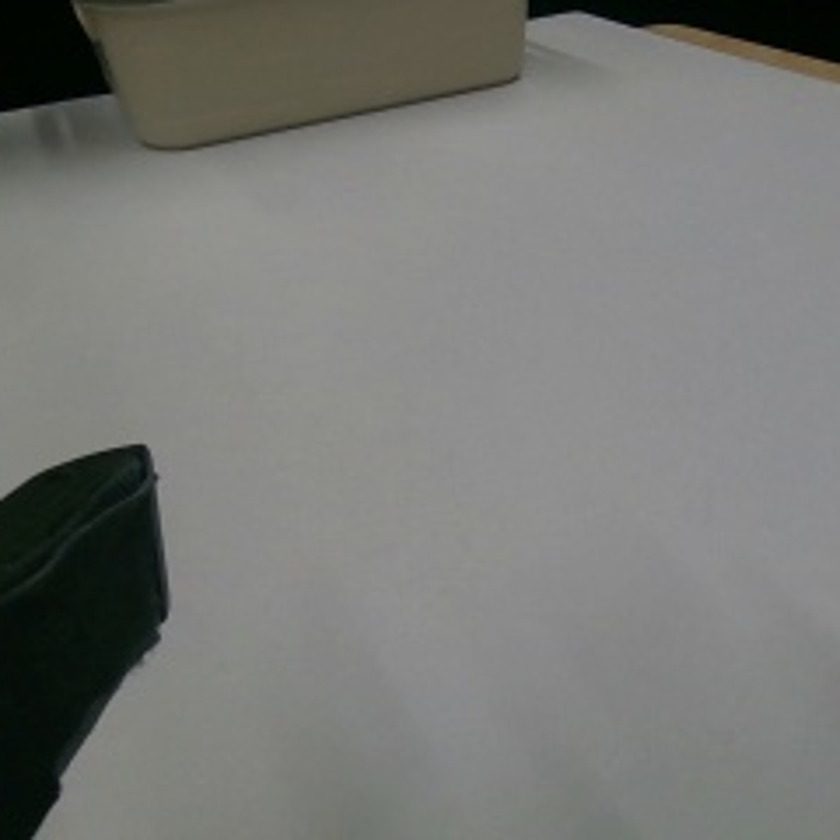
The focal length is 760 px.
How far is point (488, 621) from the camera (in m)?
0.168
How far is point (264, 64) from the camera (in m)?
0.410
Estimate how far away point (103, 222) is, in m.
0.346
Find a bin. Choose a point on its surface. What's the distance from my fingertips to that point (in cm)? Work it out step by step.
Where the fingertips would meet: pixel (527, 464), depth ≈ 11.2 cm
Bin: pixel (306, 54), depth ≈ 41.7 cm
Forward = object depth - fingertip depth = 41.7 - 11.2 = 30.5 cm
Right of the fingertips ≈ -9.8 cm
Down from the fingertips ≈ -20.7 cm
Straight-line distance = √(forward² + right² + down²) = √(30.5² + (-9.8)² + (-20.7)²) = 38.1 cm
